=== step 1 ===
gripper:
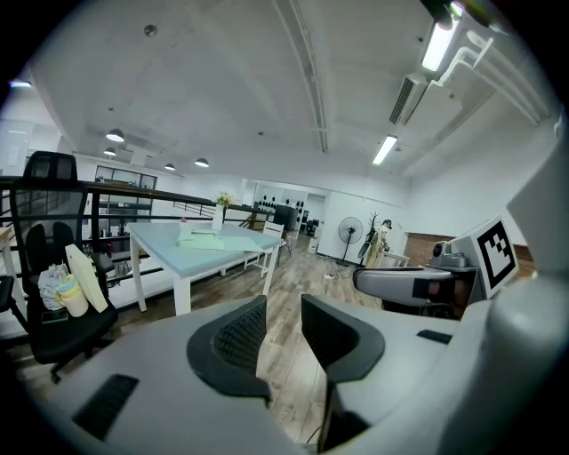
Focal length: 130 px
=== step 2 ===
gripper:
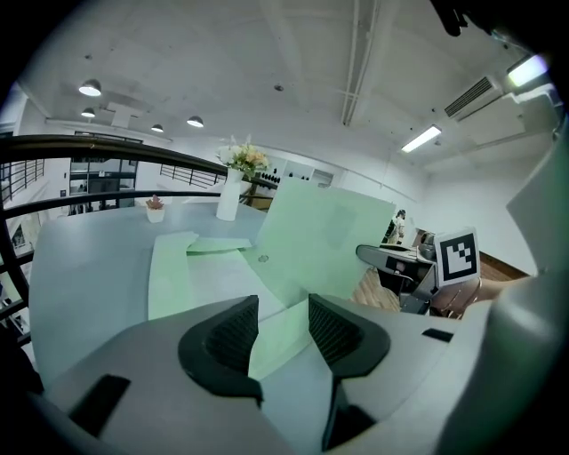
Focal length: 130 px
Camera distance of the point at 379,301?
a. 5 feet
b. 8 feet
a. 5 feet
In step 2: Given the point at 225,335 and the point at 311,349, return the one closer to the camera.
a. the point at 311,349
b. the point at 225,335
b. the point at 225,335
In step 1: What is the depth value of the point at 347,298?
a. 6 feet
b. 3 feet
a. 6 feet
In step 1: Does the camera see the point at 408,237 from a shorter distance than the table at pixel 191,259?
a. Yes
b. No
b. No
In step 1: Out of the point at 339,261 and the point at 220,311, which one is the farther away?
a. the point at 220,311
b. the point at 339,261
b. the point at 339,261
